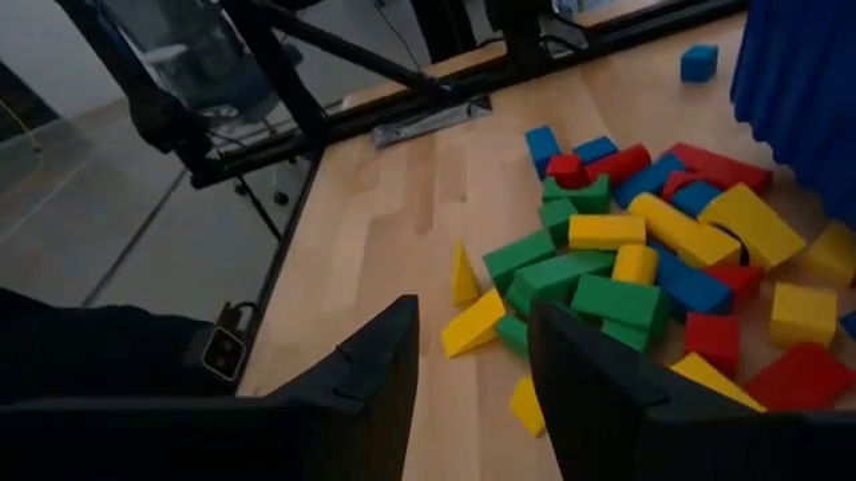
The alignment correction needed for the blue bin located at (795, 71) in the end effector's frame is 23.7 cm to the right and 6.2 cm up.
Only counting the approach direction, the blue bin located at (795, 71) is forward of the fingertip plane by 22.1 cm.
